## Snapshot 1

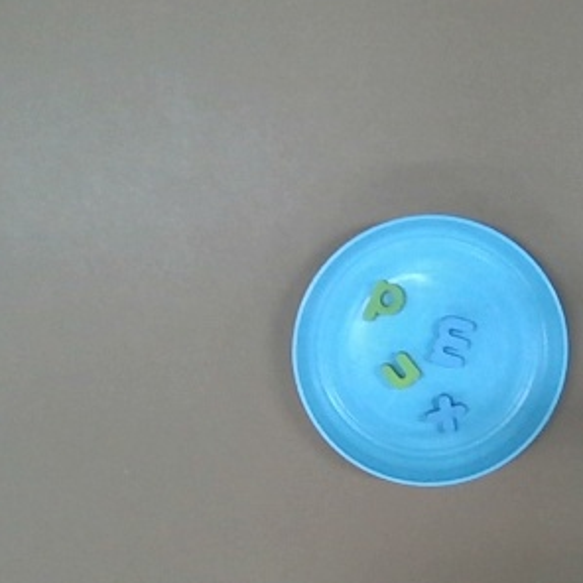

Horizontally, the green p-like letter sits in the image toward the right.
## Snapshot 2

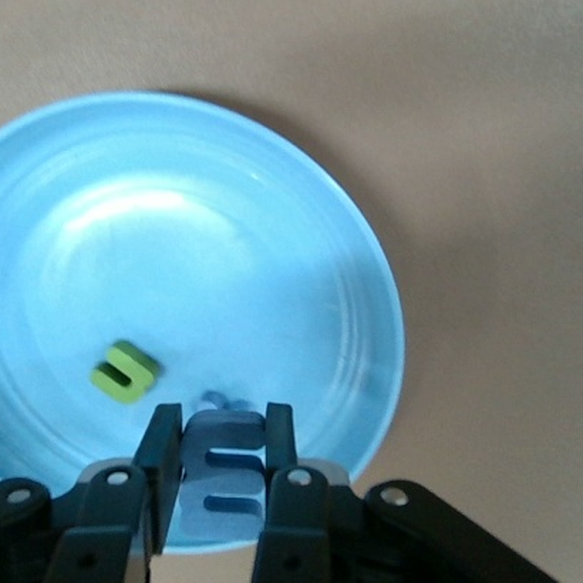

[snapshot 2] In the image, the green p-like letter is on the left.
